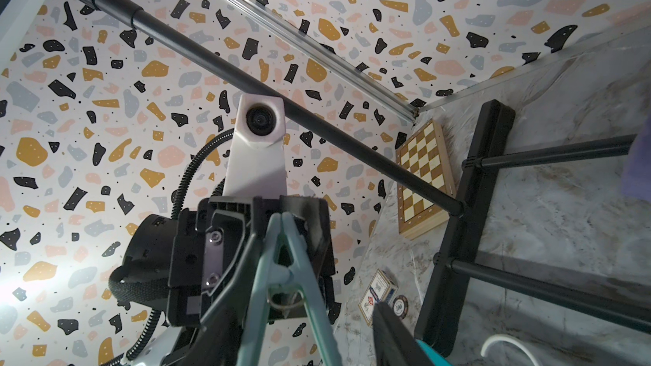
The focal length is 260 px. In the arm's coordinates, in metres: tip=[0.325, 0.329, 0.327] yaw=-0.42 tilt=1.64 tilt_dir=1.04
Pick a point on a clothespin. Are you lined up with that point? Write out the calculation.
Clothespin: pixel (259, 299)
Where the gripper would land if it went straight down: (306, 316)
Offset right in the picture ≈ -0.001 m
Offset up in the picture ≈ -0.002 m
Picture right, in the arm's axes = (cos(yaw), sin(yaw)) = (cos(-0.42), sin(-0.42)) = (0.913, -0.408)
Picture up, in the arm's axes = (-sin(yaw), cos(yaw)) = (0.408, 0.913)
Move = offset right * picture right + offset up * picture up = -0.001 * (0.913, -0.408) + (-0.002) * (0.408, 0.913) = (-0.002, -0.001) m
New position = tip + move = (0.325, 0.329) + (-0.002, -0.001) = (0.323, 0.328) m
Distance to move = sqrt((-0.002)^2 + (-0.001)^2) = 0.002 m
Lined up (within 0.02 m)? 0.002 < 0.02, so yes
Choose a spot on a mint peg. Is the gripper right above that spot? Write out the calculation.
Mint peg: pixel (284, 279)
Where the gripper would land if it went straight down: (306, 316)
Offset right in the picture ≈ 0.006 m, after correcting for the viewing angle (in raw pixels, the point is left of the landing spot)
Offset up in the picture ≈ 0.004 m
Picture right, in the arm's axes = (cos(yaw), sin(yaw)) = (cos(-0.42), sin(-0.42)) = (0.913, -0.408)
Picture up, in the arm's axes = (-sin(yaw), cos(yaw)) = (0.408, 0.913)
Move = offset right * picture right + offset up * picture up = 0.006 * (0.913, -0.408) + 0.004 * (0.408, 0.913) = (0.007, 0.001) m
New position = tip + move = (0.325, 0.329) + (0.007, 0.001) = (0.332, 0.330) m
Distance to move = sqrt(0.007^2 + 0.001^2) = 0.007 m
Lined up (within 0.02 m)? 0.007 < 0.02, so yes
